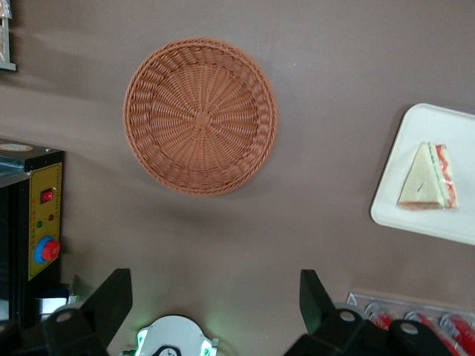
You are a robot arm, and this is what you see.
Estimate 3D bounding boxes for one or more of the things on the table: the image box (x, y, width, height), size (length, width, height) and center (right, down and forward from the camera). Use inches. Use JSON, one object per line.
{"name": "brown wicker basket", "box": [124, 38, 154, 158], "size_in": [11.2, 11.1, 2.1], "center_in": [-2.8, -4.5, 22.5]}

